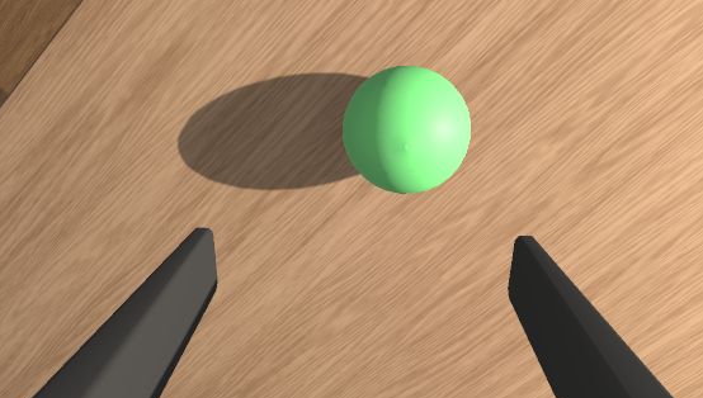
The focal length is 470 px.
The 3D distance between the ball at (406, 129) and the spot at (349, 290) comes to 147 millimetres.
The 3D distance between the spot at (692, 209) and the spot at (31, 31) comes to 1360 millimetres.
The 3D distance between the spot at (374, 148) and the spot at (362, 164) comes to 14 millimetres.
